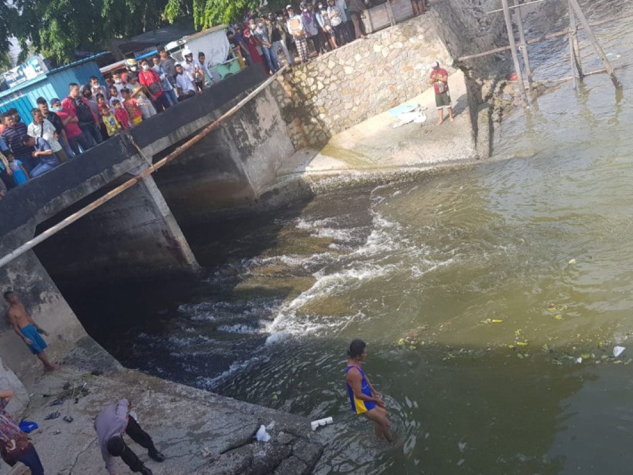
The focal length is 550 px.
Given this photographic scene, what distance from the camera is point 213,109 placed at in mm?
15475

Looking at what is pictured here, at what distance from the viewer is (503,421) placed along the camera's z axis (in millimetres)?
6691

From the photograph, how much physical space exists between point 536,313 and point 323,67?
12.1 m

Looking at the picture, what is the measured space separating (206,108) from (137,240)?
4050 mm

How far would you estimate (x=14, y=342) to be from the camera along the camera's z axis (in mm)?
9715

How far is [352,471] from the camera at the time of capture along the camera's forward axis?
21.9ft

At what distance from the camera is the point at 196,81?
15.6 metres

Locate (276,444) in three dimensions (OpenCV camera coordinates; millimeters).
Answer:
(-500, 2565, 6850)

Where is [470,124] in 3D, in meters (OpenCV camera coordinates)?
(4.30, -3.15, 15.32)

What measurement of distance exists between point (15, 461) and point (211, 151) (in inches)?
435

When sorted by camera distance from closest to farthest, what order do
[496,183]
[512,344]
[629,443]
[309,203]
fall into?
[629,443] → [512,344] → [496,183] → [309,203]

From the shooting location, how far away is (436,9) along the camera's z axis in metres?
18.8

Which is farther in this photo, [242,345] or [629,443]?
[242,345]

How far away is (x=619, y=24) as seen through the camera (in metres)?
23.2

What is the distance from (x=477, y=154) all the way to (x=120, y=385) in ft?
34.0

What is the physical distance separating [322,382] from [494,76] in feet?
52.4

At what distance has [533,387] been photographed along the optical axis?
7009 millimetres

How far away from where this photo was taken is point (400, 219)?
42.6 feet

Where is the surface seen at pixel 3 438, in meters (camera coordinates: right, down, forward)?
(-3.66, 2.35, 6.50)

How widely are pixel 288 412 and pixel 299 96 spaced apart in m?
12.6

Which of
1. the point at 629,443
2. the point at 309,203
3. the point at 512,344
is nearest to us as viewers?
the point at 629,443

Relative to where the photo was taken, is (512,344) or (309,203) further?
(309,203)
